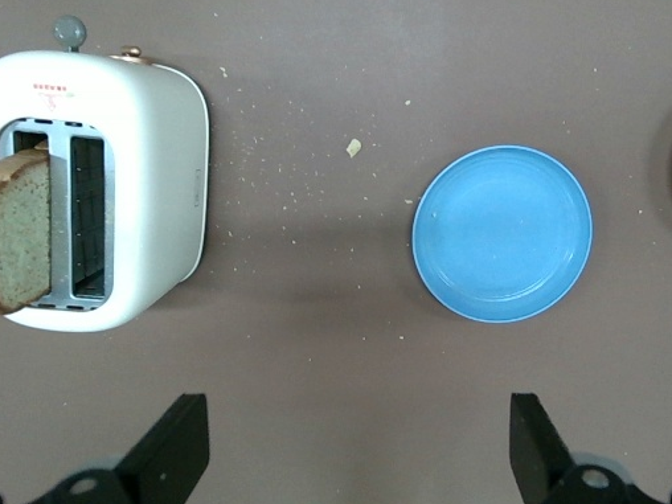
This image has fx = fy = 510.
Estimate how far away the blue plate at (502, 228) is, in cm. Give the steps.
True size ≈ 19.7 cm
Edges: (413, 234), (591, 234)
Size in the image = 591 − 413 = 178 px
Distance = focal length × true size / size in the image = 510 × 19.7 / 178 = 56.4 cm
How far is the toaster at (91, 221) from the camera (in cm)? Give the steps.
True size ≈ 21.7 cm
Edges: (91, 54), (91, 331)
Size in the image = 331 − 54 = 277 px
Distance = focal length × true size / size in the image = 510 × 21.7 / 277 = 40.0 cm
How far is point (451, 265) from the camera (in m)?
0.578
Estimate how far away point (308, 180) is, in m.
0.559
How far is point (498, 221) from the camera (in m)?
0.573
